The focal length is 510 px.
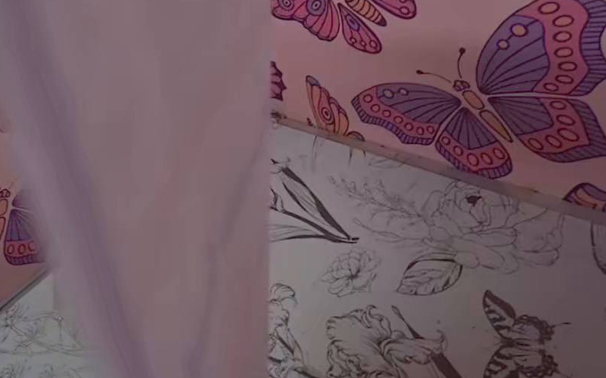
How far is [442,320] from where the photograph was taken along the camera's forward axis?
1.652ft

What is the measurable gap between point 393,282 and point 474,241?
9.3 centimetres

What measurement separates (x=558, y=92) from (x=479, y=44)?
0.09 meters

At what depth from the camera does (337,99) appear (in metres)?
0.74

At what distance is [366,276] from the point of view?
55.9cm

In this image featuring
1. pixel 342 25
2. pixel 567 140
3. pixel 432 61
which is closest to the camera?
pixel 567 140

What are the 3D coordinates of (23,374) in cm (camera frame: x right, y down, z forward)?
(-32.2, 19.7, 57.0)

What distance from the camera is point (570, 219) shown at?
551 mm

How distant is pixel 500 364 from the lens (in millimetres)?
463

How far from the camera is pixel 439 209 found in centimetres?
60.0

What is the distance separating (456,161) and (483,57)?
5.63 inches

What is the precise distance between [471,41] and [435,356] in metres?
0.29

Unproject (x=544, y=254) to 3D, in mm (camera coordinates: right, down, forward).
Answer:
(225, 54, 529)

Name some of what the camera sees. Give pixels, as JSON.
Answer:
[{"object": "pale sheet", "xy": [138, 80]}]

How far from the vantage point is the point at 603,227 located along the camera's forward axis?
21.30 inches

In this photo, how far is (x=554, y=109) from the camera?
53.6cm

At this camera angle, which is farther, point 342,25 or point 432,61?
point 342,25
